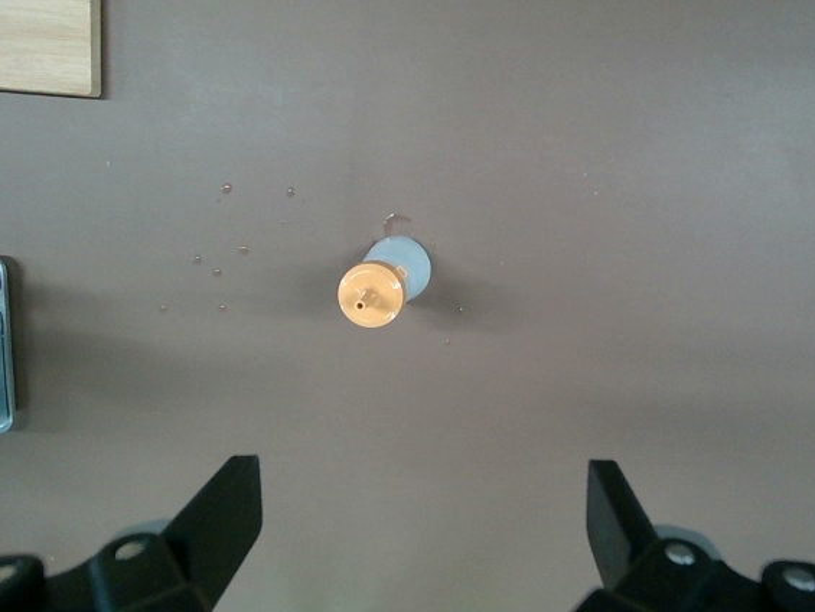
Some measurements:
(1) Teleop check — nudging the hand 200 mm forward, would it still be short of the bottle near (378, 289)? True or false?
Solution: true
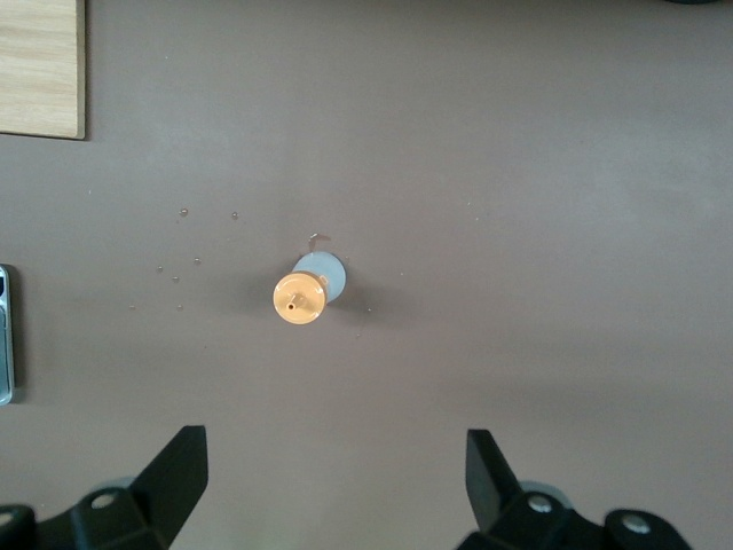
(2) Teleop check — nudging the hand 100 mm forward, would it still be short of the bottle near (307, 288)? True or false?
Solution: true
